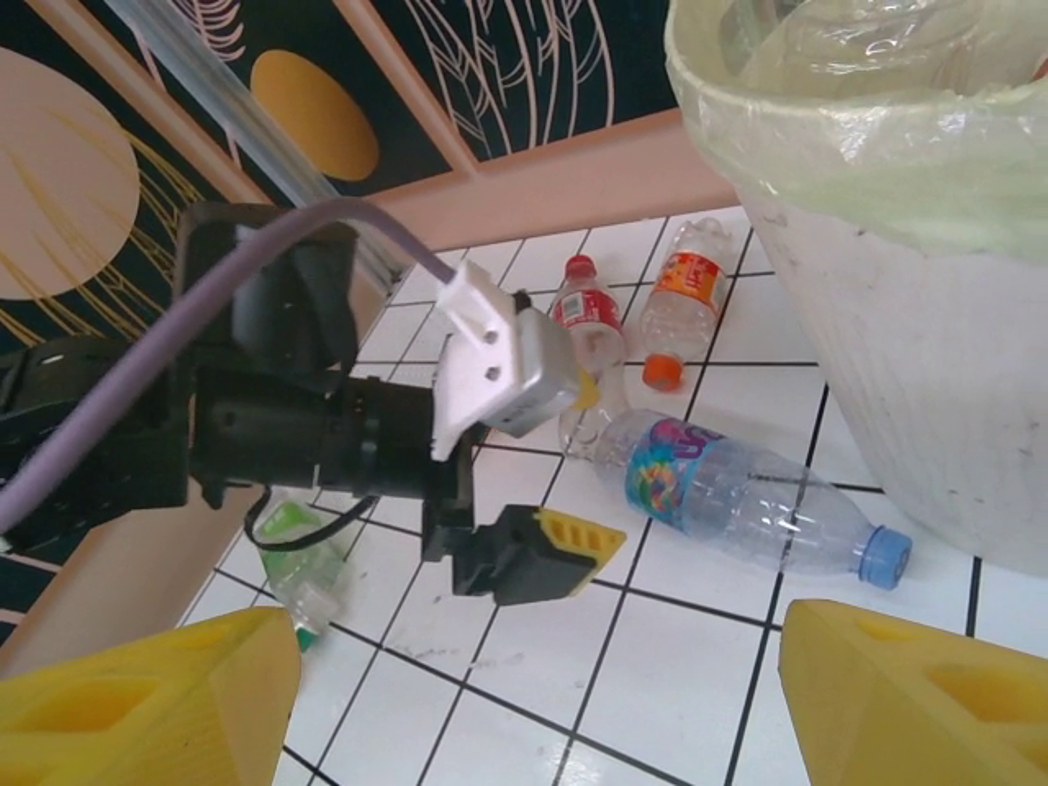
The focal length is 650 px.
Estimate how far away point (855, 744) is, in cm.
7.3
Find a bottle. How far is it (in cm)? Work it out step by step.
Pixel: (729, 492)
Edges: (601, 436), (903, 570)
Apparent size = sqrt((903 - 601)^2 + (570 - 436)^2) = 330 px
True size ≈ 20.4 cm
Depth = focal length * true size / apparent size = 650 * 20.4 / 330 = 40.2 cm
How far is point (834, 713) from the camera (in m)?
0.078
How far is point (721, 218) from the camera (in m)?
0.642
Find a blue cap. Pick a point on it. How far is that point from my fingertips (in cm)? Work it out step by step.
Where the fingertips would meet: at (537, 638), depth ≈ 9.3 cm
Blue cap: at (886, 555), depth ≈ 33.6 cm
Forward = object depth - fingertip depth = 33.6 - 9.3 = 24.3 cm
Right of the fingertips ≈ 18.8 cm
Down from the fingertips ≈ 4.7 cm
Distance = sqrt(forward^2 + right^2 + down^2) = sqrt(24.3^2 + 18.8^2 + 4.7^2) = 31.1 cm
